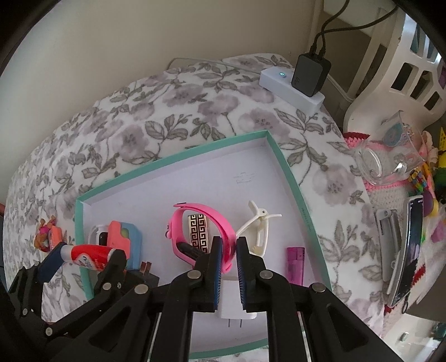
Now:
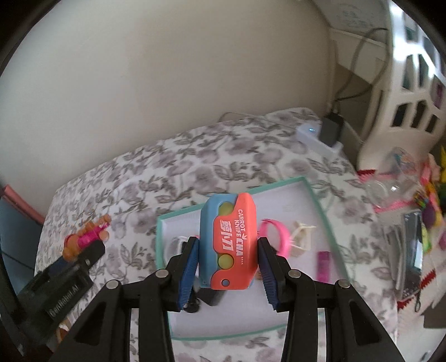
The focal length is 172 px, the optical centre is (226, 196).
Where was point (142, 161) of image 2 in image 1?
[76, 129]
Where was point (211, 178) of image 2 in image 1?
[140, 138]
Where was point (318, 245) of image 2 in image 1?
[287, 238]
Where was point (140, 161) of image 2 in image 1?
[74, 129]
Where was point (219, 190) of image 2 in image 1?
[149, 154]
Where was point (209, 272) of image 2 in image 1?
moved
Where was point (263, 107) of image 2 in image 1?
[221, 51]
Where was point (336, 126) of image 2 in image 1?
[318, 69]
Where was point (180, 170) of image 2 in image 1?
[109, 133]
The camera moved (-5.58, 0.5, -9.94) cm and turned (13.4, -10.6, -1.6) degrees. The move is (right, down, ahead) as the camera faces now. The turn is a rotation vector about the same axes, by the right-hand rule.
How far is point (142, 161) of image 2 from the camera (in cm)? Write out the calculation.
In image 1: (76, 129)
Lens distortion: too large to triangulate
Estimated depth ≈ 48.3 cm
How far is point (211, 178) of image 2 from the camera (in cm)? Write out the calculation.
In image 1: (140, 138)
Lens distortion: too large to triangulate
Estimated depth ≈ 38.3 cm
